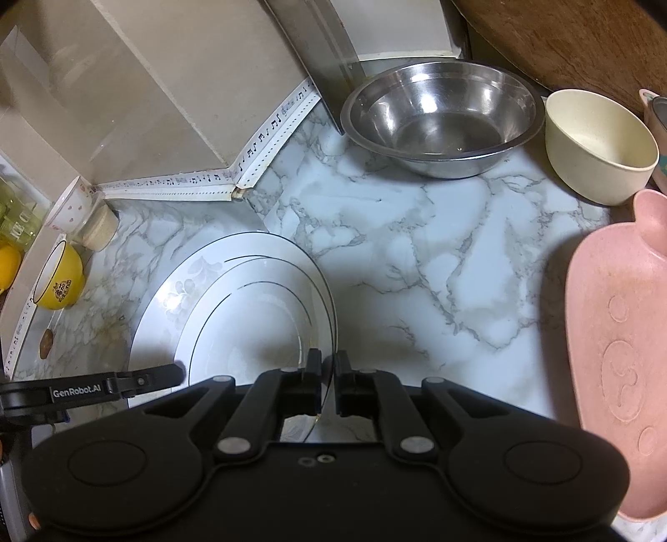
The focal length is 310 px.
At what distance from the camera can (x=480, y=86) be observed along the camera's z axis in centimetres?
23.8

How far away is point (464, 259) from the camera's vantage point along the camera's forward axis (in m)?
0.207

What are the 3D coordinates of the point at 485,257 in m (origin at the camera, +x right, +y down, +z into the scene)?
(0.112, -0.020, 0.201)

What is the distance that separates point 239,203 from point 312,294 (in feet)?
0.426

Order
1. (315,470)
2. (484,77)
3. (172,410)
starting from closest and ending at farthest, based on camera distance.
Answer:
(315,470), (172,410), (484,77)

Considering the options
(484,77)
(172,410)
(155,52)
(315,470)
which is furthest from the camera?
(484,77)

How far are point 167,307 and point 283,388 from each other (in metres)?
0.201

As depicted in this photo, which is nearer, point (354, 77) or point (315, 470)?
point (315, 470)

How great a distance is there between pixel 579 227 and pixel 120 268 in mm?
556

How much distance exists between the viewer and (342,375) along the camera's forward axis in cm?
10.4

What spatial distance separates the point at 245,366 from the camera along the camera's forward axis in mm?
200

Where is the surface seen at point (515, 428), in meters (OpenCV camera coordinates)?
(0.042, 0.033, 0.055)

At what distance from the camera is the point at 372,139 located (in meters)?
0.250

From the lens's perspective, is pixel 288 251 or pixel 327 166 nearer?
pixel 288 251

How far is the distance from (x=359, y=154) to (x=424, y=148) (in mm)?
69

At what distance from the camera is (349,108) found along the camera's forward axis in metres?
0.256

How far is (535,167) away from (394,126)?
0.146 metres

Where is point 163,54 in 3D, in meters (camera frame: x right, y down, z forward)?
(-0.123, -0.168, 0.152)

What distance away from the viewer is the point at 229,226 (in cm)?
30.9

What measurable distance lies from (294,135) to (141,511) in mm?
307

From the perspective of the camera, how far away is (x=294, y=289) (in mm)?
193

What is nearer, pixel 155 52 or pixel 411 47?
pixel 155 52

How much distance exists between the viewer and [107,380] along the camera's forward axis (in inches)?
6.02
